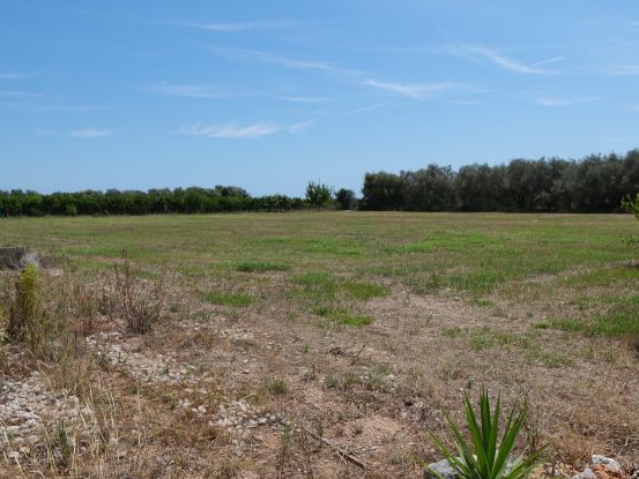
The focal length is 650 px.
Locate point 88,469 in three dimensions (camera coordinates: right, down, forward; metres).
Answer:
(-1.12, 1.12, 3.23)

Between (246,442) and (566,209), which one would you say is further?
(566,209)

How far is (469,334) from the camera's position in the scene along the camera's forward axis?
22.1 ft

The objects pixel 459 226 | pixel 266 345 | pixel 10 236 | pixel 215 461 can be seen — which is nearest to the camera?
pixel 215 461

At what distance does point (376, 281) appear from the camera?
35.7ft

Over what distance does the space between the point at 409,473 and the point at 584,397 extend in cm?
179

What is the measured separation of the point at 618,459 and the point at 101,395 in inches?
124

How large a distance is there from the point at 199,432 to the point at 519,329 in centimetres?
423

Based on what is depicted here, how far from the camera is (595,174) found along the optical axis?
5331cm

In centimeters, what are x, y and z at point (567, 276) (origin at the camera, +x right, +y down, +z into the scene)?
(429, 64, 1118)

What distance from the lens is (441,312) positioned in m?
8.06

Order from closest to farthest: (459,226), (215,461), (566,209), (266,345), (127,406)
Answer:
(215,461) → (127,406) → (266,345) → (459,226) → (566,209)

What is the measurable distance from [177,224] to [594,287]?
2778 cm

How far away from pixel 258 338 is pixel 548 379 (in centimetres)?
278

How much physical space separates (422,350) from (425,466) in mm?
2759

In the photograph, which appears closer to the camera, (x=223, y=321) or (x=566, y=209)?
(x=223, y=321)

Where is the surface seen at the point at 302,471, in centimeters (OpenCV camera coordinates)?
(-9, 121, 342)

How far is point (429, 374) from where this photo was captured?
5213 millimetres

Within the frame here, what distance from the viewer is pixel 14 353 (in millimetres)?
5377

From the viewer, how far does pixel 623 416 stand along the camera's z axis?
161 inches

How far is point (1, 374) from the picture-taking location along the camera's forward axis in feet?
15.8

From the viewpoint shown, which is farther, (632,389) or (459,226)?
(459,226)

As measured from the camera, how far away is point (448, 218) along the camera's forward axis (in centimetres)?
4111
